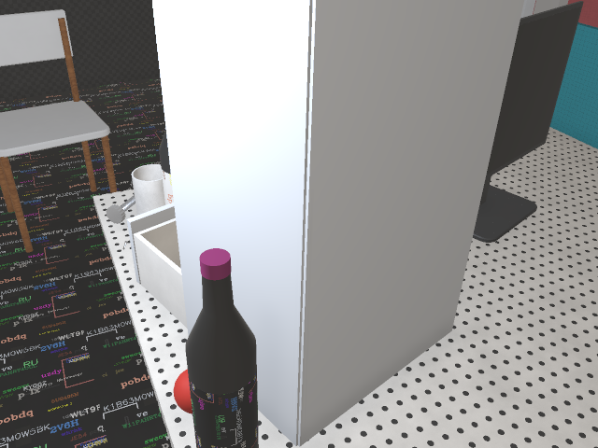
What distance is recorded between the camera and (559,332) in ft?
3.008

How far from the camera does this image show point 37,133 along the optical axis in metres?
2.248

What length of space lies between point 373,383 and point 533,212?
65.0 centimetres

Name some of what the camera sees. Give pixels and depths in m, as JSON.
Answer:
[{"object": "bolt", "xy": [120, 212], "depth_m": 1.147}]

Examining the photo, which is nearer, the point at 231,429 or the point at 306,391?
the point at 231,429

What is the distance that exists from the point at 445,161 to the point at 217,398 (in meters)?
0.375

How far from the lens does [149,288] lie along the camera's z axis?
96.5cm

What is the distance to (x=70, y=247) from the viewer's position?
239.0 centimetres

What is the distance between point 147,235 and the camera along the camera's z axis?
94.2cm

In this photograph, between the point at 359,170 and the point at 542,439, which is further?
the point at 542,439

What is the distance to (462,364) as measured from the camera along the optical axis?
0.853m

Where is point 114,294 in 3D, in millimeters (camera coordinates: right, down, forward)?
(-692, 264, 2137)

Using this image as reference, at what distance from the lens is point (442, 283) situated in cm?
81.5

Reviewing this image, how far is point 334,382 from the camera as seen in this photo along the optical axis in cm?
71.7

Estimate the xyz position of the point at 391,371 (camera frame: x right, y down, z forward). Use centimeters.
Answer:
(13.4, 21.4, 82.2)

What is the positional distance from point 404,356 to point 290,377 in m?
0.225

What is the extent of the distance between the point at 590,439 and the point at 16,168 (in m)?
2.982

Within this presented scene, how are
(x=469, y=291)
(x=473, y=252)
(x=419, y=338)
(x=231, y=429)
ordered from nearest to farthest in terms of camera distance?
1. (x=231, y=429)
2. (x=419, y=338)
3. (x=469, y=291)
4. (x=473, y=252)
